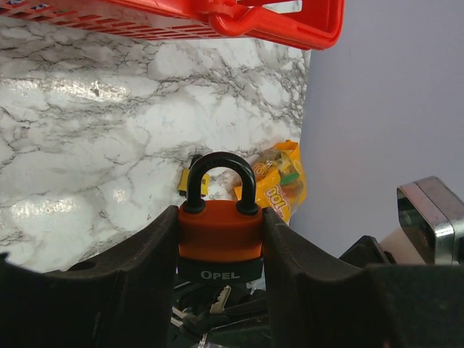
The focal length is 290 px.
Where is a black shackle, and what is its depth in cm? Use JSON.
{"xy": [193, 206], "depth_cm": 13.5}
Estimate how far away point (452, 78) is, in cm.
53.1
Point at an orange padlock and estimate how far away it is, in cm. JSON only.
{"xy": [221, 241], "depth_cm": 13.5}
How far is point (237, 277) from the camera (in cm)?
14.5
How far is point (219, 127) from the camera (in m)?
0.490
